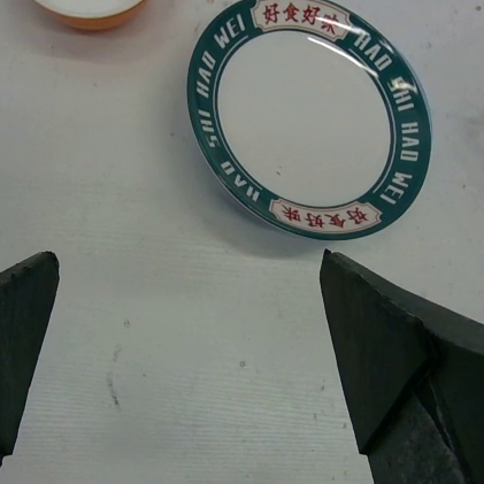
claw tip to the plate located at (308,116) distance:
25.6 cm
